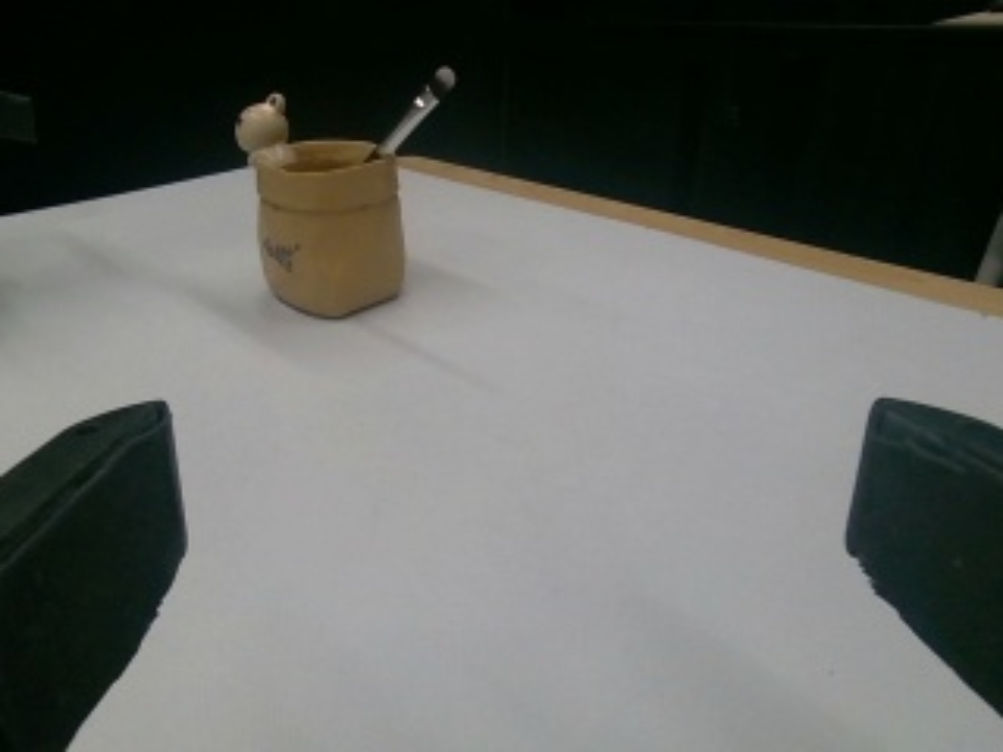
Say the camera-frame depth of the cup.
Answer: The depth is 33.1 cm.
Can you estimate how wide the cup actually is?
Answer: About 7.5 cm across.
